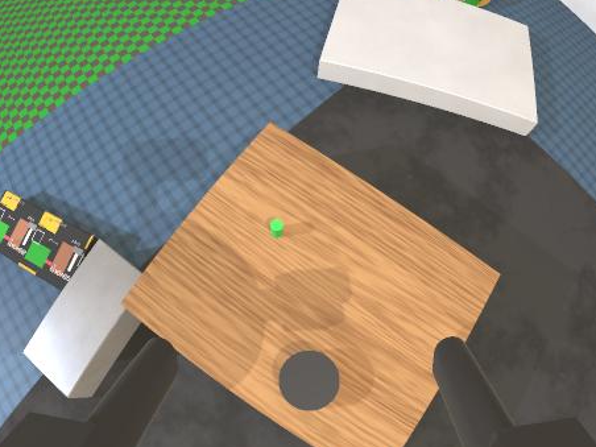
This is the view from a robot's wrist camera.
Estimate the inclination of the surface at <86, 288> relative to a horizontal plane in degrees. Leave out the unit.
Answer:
0
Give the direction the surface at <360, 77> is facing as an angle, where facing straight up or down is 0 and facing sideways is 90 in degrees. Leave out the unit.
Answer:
89
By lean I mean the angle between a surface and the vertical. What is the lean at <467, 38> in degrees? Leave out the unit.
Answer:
90
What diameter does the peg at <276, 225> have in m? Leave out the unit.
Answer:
0.007
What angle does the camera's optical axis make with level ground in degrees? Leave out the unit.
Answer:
69
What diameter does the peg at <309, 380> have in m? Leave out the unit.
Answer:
0.031
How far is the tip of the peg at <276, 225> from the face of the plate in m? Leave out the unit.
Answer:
0.012
